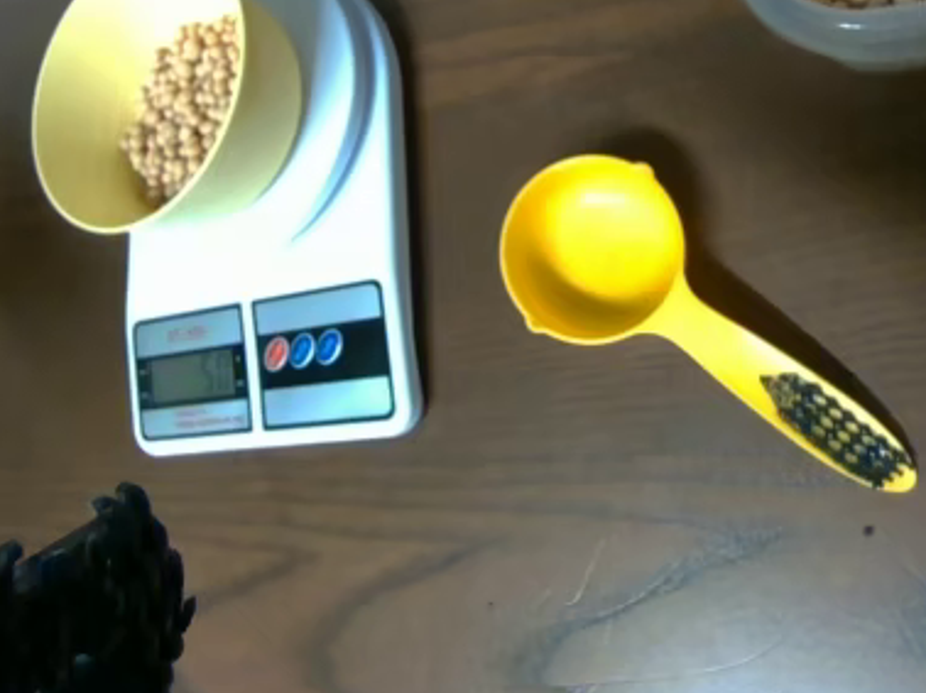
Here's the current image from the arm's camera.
hmm, the scale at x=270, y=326... left of my hand or right?
Looks like left.
How far must the end effector move forward until its tips are level with the scale? In cm, please.
About 22.3 centimetres along the axis.
Give me the range from the camera to the yellow measuring spoon. In cm, please.
About 28.7 centimetres.
quick check: the yellow measuring spoon left or right of the tool tip
Right, as far as I can tell.
